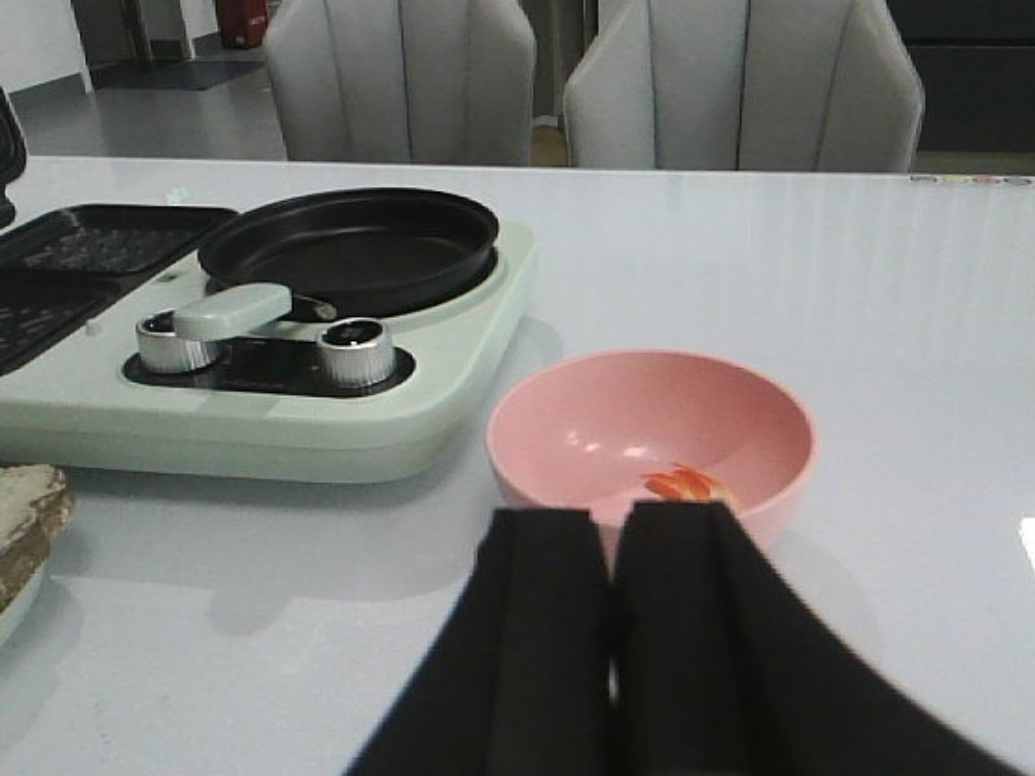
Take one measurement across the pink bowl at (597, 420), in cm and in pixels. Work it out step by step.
Actual span: about 12.7 cm
Opposite edges: (492, 461), (814, 441)
Apparent span = sqrt((814 - 492)^2 + (461 - 441)^2) = 323 px
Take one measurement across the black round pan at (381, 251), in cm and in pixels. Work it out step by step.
Actual span: about 15.7 cm
Opposite edges: (199, 262), (492, 246)
Apparent span = sqrt((492 - 199)^2 + (262 - 246)^2) = 293 px
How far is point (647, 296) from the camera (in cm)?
63.2
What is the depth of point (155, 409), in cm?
38.7
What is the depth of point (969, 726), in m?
0.305
